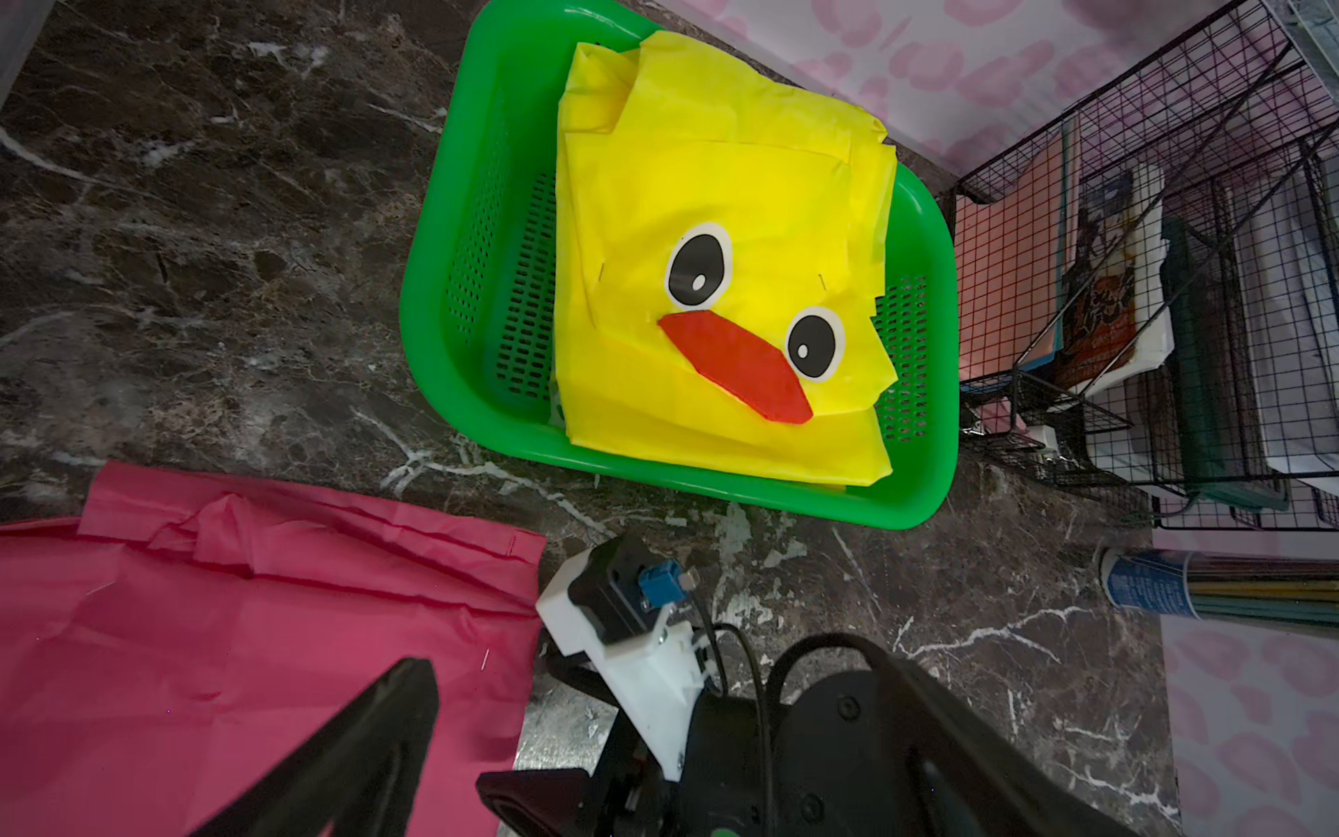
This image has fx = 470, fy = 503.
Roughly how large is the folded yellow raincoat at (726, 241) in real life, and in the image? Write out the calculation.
Real size ≈ 24.3 cm
Edge pixels: (723, 470), (730, 56)
Size in the image = √((730 - 723)² + (470 - 56)²) = 414 px
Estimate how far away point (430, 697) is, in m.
0.092
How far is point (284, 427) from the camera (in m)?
0.273
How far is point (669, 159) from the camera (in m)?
0.296
